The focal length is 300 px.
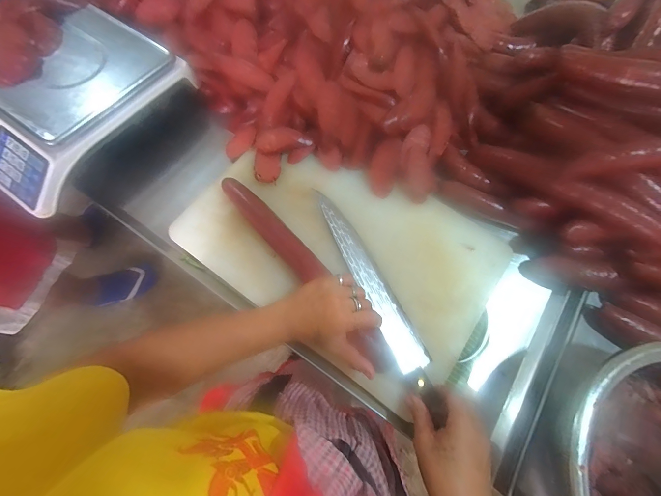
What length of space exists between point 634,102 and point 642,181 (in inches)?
4.57

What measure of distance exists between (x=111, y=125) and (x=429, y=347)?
0.56 metres

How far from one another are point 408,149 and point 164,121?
435 mm

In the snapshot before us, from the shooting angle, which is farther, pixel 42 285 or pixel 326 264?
pixel 42 285

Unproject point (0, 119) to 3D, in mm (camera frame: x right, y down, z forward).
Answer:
(-481, -188, 439)

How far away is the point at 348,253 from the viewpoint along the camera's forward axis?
430 millimetres

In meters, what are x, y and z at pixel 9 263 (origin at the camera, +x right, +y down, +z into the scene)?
(-0.706, 0.034, 0.661)

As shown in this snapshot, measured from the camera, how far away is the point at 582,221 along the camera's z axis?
391 millimetres

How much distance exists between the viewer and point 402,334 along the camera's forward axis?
39.1 centimetres

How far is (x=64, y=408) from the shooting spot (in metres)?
0.21

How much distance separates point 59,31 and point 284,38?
0.36m

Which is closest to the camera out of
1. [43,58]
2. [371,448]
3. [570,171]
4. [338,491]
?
[338,491]

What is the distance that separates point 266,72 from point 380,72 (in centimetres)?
18.9

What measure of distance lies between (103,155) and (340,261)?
0.44 m

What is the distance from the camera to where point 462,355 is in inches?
15.84

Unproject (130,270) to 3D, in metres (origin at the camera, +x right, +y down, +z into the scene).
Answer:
(-0.816, 0.093, 1.223)

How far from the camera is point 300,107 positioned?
0.49 metres

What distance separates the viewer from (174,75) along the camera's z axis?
493 mm

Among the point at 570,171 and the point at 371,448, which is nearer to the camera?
the point at 371,448

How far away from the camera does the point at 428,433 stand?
1.004 ft

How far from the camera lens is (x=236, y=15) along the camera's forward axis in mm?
489

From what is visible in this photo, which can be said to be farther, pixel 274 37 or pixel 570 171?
pixel 274 37

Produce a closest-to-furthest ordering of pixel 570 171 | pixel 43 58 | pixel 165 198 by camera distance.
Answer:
pixel 570 171 < pixel 43 58 < pixel 165 198
